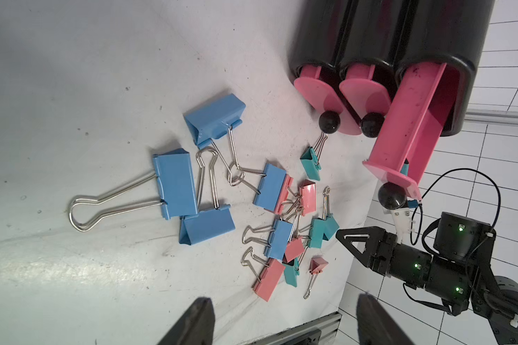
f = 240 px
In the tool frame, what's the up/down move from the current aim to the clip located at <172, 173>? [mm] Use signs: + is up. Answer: +4
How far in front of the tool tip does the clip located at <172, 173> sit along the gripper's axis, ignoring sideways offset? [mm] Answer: 101
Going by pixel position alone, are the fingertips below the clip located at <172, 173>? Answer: yes
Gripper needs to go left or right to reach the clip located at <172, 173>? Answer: left
